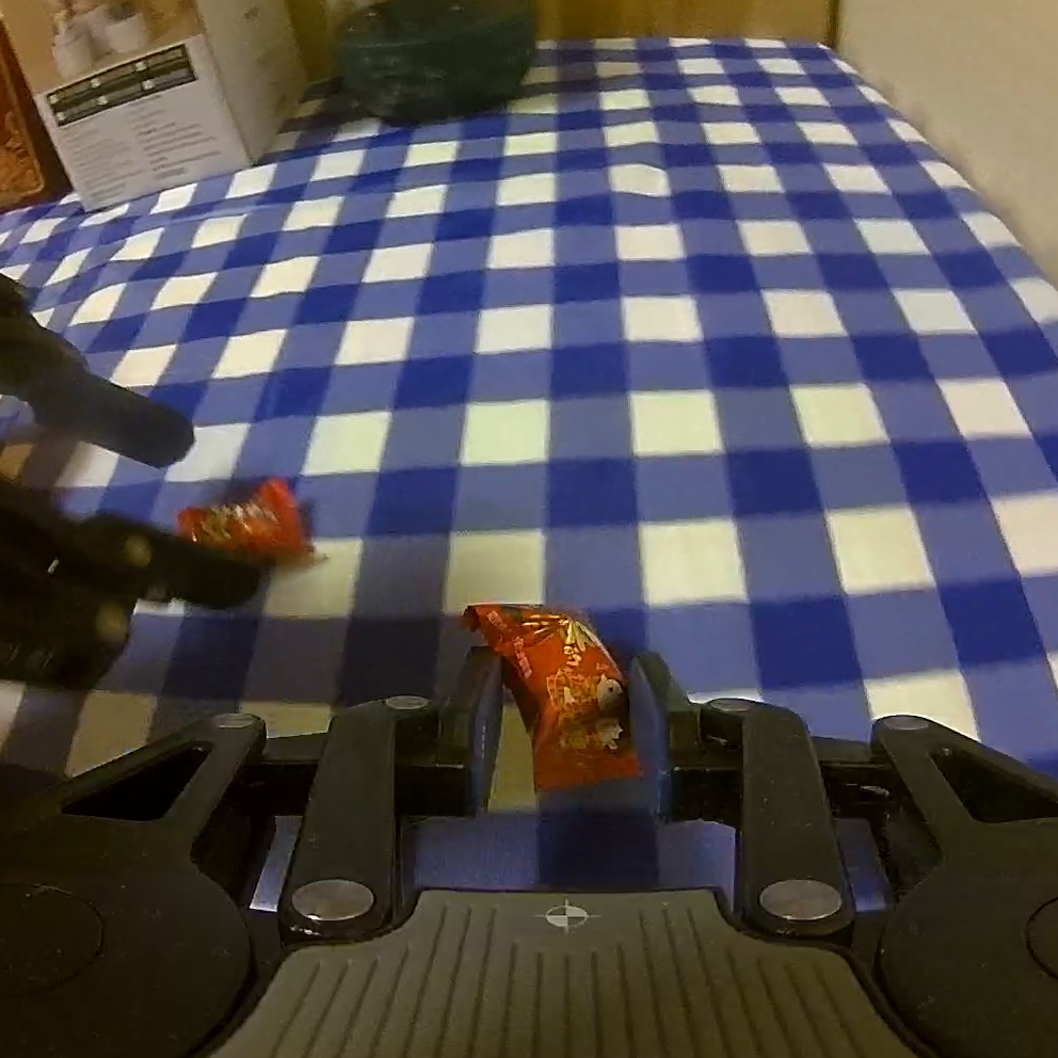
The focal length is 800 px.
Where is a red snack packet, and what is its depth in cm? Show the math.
Location: (564, 676)
Edge pixels: (520, 705), (614, 664)
Apparent size = sqrt((614 - 520)**2 + (705 - 664)**2) = 103 px
Physical size ~ 1.9 cm
Depth = focal length * physical size / apparent size = 800 * 1.9 / 103 = 14.8 cm
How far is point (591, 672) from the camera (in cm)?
14.4
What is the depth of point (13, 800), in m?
0.180
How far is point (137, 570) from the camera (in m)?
0.154
